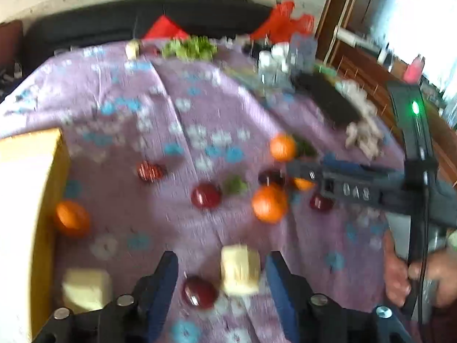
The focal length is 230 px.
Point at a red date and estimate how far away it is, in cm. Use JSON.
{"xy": [150, 171], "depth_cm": 21.7}
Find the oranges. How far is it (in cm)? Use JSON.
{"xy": [270, 202], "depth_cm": 20.0}
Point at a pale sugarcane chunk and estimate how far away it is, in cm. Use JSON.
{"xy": [239, 269], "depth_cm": 15.9}
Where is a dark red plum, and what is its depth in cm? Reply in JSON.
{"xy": [199, 292], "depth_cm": 15.2}
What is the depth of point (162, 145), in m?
0.257
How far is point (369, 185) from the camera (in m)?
0.130
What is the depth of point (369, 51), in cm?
84.8
